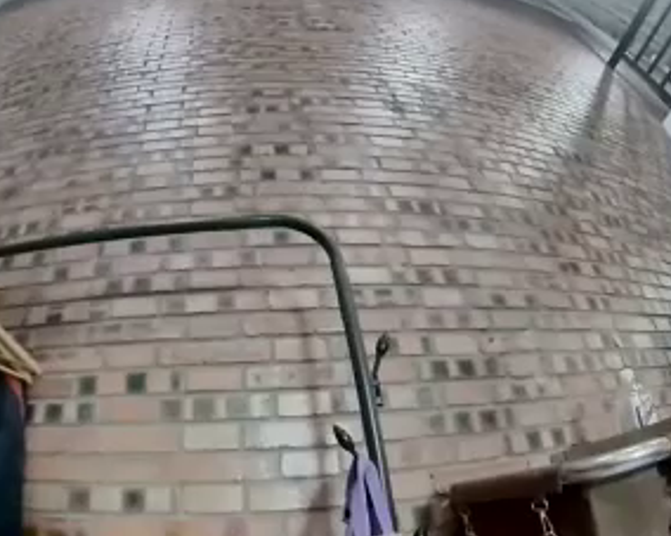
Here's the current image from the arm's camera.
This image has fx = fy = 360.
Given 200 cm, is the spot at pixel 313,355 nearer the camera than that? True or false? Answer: true
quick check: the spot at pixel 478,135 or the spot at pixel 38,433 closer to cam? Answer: spot at pixel 38,433
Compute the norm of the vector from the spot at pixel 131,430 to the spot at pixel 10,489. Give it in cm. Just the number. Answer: 27
